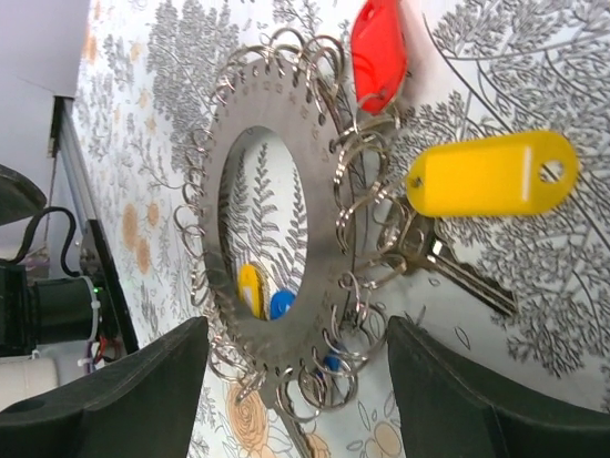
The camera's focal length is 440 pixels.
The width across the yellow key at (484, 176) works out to 0.021 m.
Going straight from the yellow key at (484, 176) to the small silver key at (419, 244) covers 0.032 m.
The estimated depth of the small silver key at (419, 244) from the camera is 0.142 m.
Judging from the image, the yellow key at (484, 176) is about 0.047 m long.
